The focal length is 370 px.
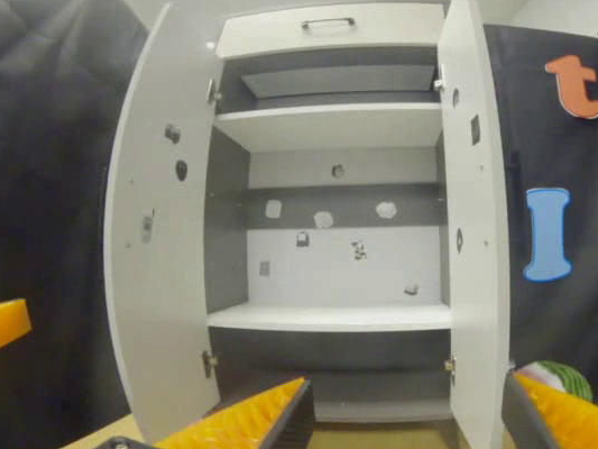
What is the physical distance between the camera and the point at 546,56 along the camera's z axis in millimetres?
884

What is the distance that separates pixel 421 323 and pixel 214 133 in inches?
24.42

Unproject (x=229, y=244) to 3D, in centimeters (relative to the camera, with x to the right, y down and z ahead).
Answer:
(-17.2, 5.2, 87.0)

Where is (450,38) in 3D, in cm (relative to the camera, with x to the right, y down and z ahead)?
(23.8, -37.7, 51.6)

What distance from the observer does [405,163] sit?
904 mm

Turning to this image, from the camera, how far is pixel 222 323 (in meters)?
0.680

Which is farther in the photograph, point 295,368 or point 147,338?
point 295,368

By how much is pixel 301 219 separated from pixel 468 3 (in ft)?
2.309

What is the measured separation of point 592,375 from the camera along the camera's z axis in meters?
0.809

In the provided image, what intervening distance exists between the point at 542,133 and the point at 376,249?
0.656 metres

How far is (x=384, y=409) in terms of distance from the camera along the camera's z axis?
0.704m

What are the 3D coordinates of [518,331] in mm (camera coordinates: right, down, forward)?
(640, 373, 889)

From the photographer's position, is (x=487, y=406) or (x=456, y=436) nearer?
(x=487, y=406)

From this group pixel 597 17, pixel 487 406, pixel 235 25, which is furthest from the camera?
pixel 597 17

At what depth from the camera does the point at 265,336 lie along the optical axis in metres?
0.978

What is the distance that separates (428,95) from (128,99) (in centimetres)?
74.9

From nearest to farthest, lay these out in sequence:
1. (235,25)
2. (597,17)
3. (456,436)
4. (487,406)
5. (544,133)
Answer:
(487,406), (456,436), (235,25), (544,133), (597,17)

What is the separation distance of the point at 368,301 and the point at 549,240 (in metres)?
0.573

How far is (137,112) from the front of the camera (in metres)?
0.487

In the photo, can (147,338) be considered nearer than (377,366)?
Yes

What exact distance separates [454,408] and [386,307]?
0.344 metres

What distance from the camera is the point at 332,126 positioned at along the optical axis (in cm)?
76.7

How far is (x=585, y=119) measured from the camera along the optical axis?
831mm
